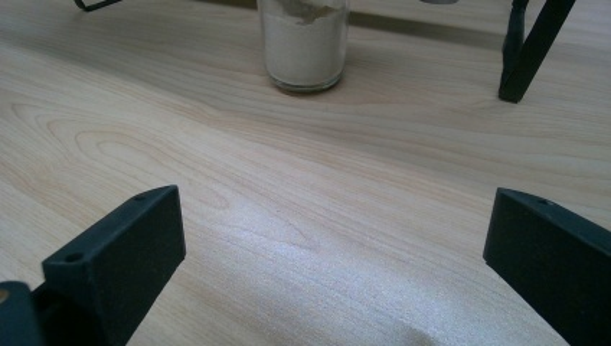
For the spot at column 493, row 294 and the spot at column 82, row 124, whose distance to the camera is larger?
The spot at column 82, row 124

Let me check the distance from the spot at column 493, row 294 to the spot at column 120, row 273.
About 5.4 inches

Depth reading at the spot at column 262, row 108?
About 8.8 inches

Distance of the spot at column 477, row 56 from the lens?
About 10.8 inches

Which one's further back, the spot at column 595, row 268 or the spot at column 126, row 77?
The spot at column 126, row 77

Let me know whether the spot at column 120, row 273 is farther from the camera than 1.7 inches.
Yep

